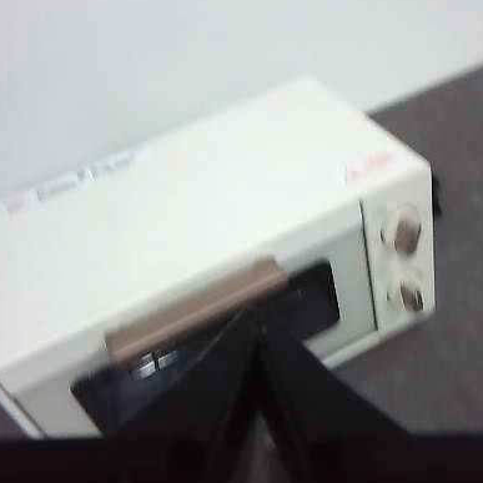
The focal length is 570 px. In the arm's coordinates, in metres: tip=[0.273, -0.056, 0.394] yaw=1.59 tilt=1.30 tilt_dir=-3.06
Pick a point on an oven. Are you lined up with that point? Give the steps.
Oven: pixel (209, 250)
Going straight down, the gripper lands: below the image
Error right in the image: about -0.075 m
Error up in the image: about 0.243 m
Image right, in the arm's axes = (cos(yaw), sin(yaw)) = (cos(1.59), sin(1.59)) = (-0.019, 1.000)
Image up, in the arm's axes = (-sin(yaw), cos(yaw)) = (-1.000, -0.019)
Move = error right * image right + error up * image up = -0.075 * (-0.019, 1.000) + 0.243 * (-1.000, -0.019) = (-0.242, -0.080) m
Goal = tip + move = (0.273, -0.056) + (-0.242, -0.080) = (0.031, -0.136) m
Length of the move = sqrt((-0.242)^2 + (-0.080)^2) = 0.255 m
Lined up (within 0.02 m)? 0.255 >= 0.02, so no
